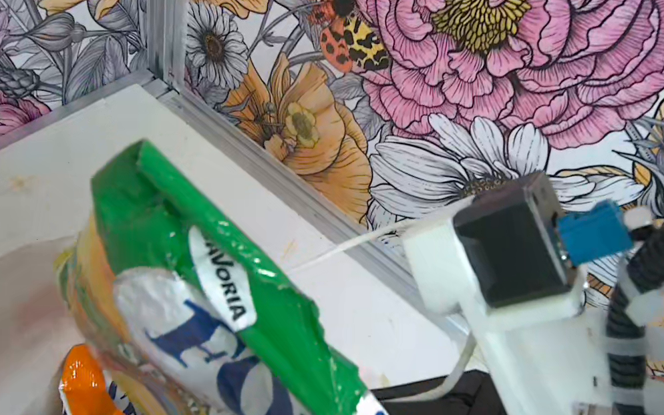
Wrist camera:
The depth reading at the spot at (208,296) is 0.09 metres.
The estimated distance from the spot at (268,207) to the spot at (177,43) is 0.29 metres.
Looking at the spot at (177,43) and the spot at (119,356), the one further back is the spot at (177,43).
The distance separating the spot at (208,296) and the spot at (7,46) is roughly 0.55 metres.
